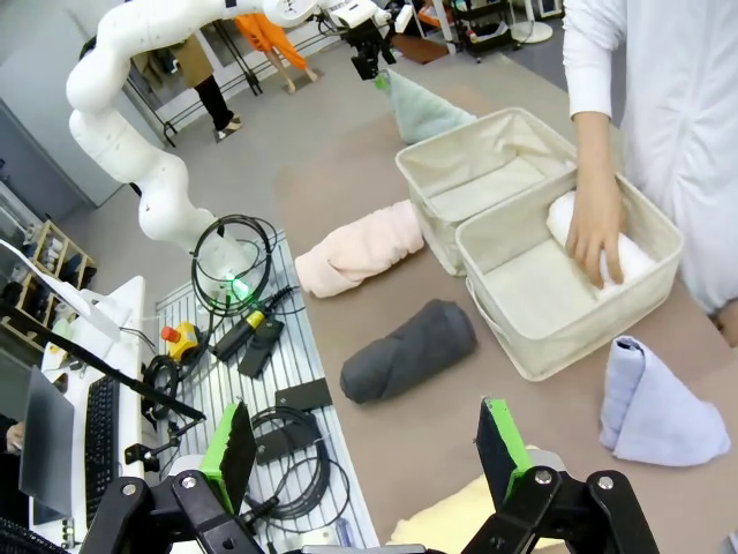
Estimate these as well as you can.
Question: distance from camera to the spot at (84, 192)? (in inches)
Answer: It's 150.6 inches away.

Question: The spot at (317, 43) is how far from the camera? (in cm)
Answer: Maybe 370.6 centimetres.

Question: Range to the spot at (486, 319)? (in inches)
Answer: The spot at (486, 319) sits about 25.5 inches away.

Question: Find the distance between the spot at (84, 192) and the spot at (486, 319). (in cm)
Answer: 475.3 centimetres

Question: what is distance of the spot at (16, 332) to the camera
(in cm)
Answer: Depth: 227.2 centimetres.

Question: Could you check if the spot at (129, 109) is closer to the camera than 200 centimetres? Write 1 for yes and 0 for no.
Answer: 0

